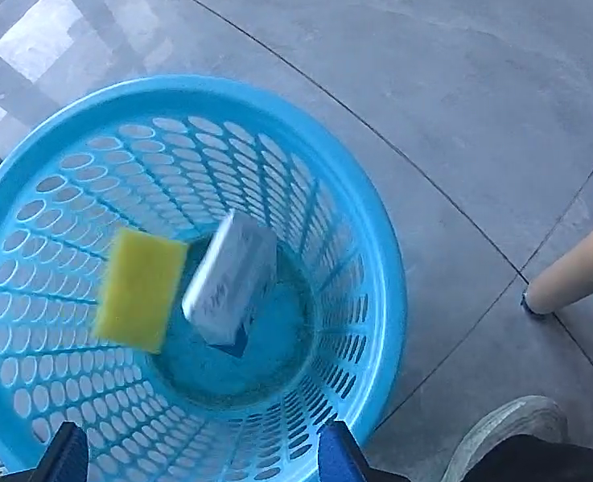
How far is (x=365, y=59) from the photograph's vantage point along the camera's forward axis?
539 mm

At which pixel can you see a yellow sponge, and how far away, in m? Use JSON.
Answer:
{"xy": [140, 293], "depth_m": 0.366}

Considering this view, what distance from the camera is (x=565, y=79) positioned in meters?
0.527

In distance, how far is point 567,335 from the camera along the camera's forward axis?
470 millimetres

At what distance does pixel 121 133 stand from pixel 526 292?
0.397 metres

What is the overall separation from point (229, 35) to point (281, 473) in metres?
0.486

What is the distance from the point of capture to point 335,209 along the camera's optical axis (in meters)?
0.291

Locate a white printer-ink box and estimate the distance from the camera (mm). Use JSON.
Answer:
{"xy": [231, 285], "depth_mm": 350}

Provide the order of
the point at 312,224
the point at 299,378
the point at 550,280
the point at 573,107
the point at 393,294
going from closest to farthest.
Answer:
the point at 393,294, the point at 312,224, the point at 550,280, the point at 299,378, the point at 573,107

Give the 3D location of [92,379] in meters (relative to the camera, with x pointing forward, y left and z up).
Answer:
(0.359, 0.160, -0.109)

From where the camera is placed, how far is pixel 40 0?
0.587 meters

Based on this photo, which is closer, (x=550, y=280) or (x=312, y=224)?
(x=312, y=224)

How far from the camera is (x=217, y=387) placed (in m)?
0.474

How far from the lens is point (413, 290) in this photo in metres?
0.487

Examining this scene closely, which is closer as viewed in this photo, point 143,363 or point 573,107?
point 143,363

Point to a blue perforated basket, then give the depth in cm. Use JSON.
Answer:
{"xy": [12, 206], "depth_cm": 27.8}

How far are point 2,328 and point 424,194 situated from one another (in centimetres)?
40.9

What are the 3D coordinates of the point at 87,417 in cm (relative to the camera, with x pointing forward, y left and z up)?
(31.7, 14.8, -12.5)

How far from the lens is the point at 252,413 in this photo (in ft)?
1.428

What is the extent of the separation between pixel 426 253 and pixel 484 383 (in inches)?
5.65
